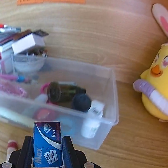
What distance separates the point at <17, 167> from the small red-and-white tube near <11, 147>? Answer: About 4.9 inches.
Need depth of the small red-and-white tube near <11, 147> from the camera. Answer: About 6.3 inches.
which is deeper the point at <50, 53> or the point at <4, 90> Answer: The point at <50, 53>.
